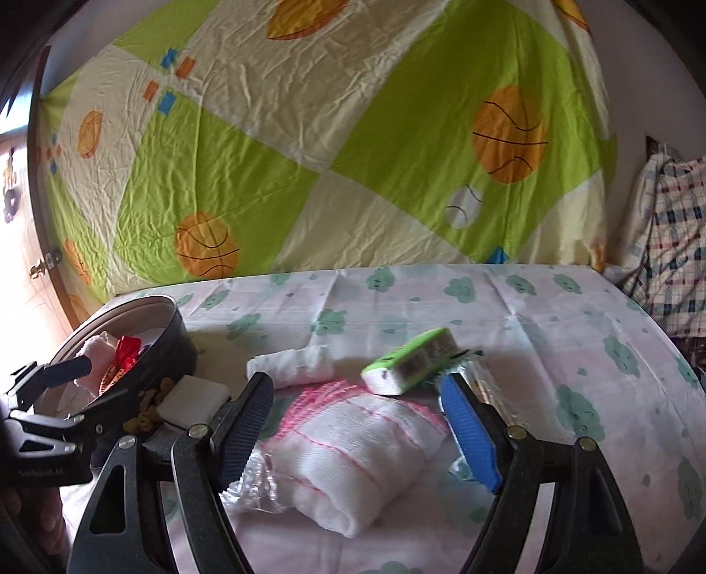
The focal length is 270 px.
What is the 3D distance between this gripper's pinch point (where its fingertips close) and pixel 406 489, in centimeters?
9.1

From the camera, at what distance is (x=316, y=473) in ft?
0.43

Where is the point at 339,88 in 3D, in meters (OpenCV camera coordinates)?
(-0.023, -0.302, 0.292)

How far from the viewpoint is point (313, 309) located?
362 mm

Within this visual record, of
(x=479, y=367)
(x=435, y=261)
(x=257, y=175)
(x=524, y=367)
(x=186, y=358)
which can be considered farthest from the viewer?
(x=435, y=261)

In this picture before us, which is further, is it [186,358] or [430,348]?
[186,358]

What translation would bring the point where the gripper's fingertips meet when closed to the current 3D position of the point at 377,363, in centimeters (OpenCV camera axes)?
(1.5, 0.9, 7.4)

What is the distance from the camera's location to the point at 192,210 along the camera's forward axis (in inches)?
15.73

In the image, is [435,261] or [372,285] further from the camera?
[435,261]

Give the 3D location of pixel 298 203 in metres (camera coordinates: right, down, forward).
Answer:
(-0.091, -0.158, 0.402)

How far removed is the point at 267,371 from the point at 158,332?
0.26 metres

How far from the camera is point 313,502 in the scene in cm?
12.5

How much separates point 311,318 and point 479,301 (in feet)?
0.71

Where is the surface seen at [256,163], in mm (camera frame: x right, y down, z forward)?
(-153, -216, 356)

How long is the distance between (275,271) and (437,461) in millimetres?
424

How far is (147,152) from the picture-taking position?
335 millimetres

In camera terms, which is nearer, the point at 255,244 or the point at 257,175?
the point at 257,175

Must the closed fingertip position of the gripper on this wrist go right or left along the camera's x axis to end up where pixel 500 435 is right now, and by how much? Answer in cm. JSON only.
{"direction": "right", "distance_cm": 4.4}

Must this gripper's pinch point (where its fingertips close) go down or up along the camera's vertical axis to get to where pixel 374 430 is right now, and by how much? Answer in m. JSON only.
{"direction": "down", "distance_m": 0.046}

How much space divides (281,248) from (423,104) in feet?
1.10

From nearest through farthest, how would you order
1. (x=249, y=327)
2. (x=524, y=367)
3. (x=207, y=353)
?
(x=524, y=367) < (x=207, y=353) < (x=249, y=327)

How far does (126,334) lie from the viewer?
333 mm

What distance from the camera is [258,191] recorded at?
0.38 metres

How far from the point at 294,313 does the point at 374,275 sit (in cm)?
14.3

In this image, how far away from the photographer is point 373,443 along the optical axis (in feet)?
0.50

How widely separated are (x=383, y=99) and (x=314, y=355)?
0.34 m

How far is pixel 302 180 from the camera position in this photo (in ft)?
1.23
